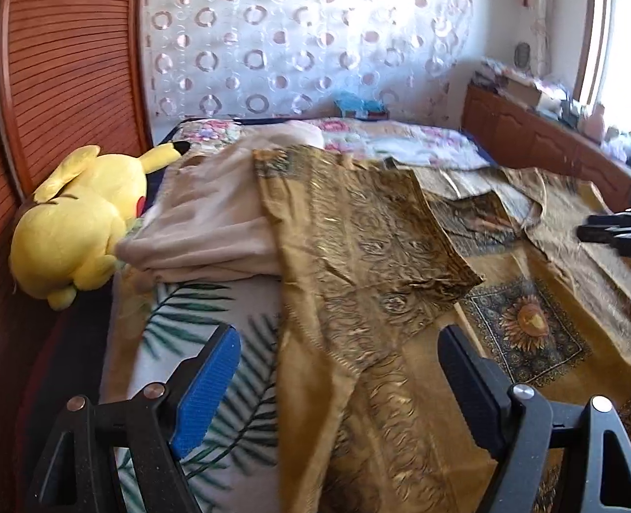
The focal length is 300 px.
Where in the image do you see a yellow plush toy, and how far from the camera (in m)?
[81,227], 0.385 m

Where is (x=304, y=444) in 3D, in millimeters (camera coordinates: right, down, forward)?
(-7, 91, 127)

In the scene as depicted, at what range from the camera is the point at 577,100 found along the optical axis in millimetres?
1172

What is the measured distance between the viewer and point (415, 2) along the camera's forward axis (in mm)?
1368

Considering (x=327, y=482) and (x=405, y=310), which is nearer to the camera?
(x=327, y=482)

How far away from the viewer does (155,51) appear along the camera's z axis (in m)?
1.42

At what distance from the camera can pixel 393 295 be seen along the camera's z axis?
0.680ft

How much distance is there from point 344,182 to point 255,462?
25.7 cm

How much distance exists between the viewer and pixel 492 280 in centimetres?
22.3

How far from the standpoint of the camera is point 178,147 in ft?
2.20

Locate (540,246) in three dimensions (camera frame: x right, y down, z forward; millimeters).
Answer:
(234, -10, 254)

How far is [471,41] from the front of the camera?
153.8 cm

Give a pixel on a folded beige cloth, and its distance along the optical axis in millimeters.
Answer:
[214, 227], 231 millimeters

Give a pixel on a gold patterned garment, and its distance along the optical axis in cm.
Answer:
[517, 330], 18.3 cm

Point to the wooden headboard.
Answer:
[66,70]

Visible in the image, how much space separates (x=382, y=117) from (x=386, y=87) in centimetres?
29.2

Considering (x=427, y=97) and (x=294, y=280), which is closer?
(x=294, y=280)

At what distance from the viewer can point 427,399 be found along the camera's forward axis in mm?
150

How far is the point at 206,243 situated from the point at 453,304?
18.6 centimetres

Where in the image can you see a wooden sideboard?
[541,143]

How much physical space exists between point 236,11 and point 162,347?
197.9 centimetres

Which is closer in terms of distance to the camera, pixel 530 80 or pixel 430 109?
pixel 530 80
